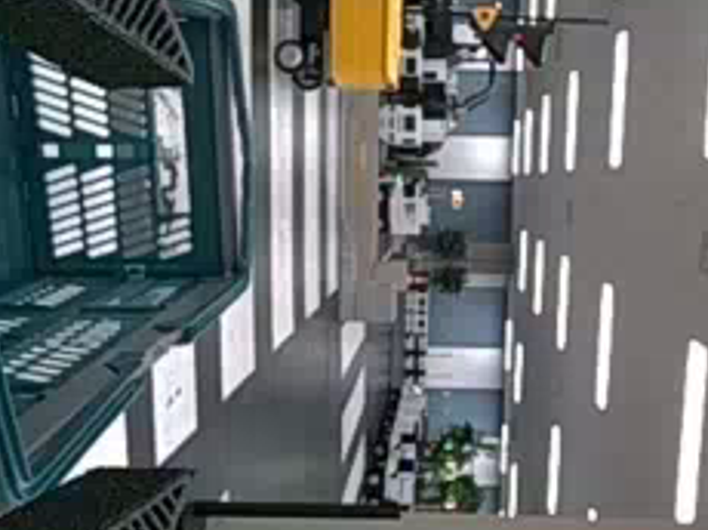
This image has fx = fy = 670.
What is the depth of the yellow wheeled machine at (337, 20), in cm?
408.6
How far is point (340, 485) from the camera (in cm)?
704.7
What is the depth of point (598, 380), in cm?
676.5
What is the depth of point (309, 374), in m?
5.261
